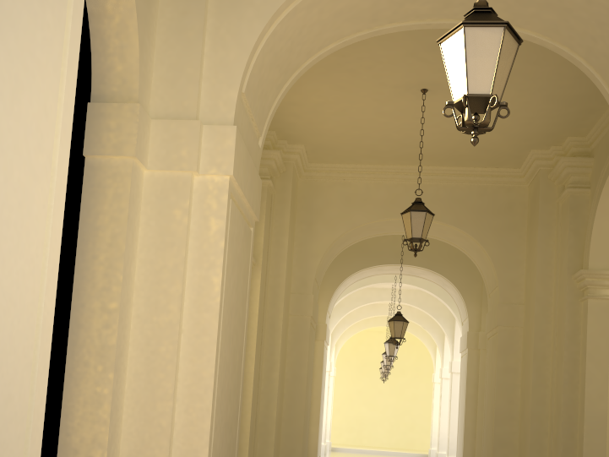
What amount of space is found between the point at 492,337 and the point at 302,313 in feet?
12.8

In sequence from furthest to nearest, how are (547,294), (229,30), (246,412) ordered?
(547,294) → (246,412) → (229,30)

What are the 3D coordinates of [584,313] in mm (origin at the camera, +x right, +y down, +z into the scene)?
(4568, 1401, 12183)

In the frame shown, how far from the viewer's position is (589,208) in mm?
12693

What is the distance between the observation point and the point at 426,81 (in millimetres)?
11352

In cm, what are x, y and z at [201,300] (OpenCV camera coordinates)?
(-85, 59, 605)

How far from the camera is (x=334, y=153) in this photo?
14.4m

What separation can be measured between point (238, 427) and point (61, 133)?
4.66 metres

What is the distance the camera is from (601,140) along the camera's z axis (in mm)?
12408

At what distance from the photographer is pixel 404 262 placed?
62.8 ft

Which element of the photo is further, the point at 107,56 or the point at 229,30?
the point at 229,30

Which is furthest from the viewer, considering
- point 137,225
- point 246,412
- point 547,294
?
point 547,294

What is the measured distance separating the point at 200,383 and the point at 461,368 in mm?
14660

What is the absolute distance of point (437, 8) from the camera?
763 centimetres

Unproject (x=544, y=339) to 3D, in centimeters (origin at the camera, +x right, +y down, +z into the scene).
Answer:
(422, 194, 1301)

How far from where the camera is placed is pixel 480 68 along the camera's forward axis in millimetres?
4519

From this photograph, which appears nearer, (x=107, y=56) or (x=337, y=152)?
(x=107, y=56)

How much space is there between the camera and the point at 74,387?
5558 mm

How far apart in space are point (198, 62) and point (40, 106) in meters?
3.76

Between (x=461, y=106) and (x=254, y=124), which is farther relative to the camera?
(x=254, y=124)

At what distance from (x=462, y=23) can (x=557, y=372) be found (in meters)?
9.42

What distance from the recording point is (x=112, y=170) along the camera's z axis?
597 cm

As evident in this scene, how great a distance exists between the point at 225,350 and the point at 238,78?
7.57ft
